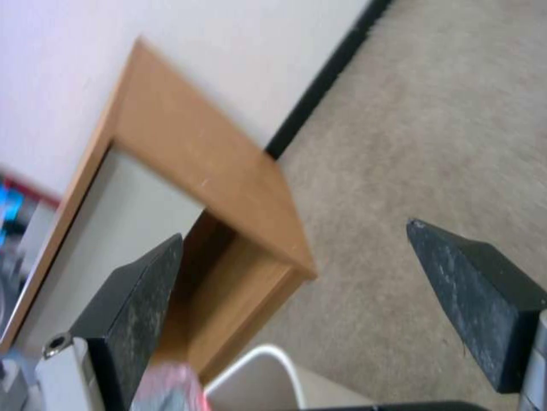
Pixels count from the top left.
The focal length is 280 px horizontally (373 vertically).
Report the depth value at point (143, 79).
50.8 centimeters
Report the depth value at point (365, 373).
46.6 centimeters
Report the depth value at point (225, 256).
76.8 centimeters
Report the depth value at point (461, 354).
37.9 centimeters
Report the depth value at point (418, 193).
51.0 centimeters
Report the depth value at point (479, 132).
46.7 centimeters
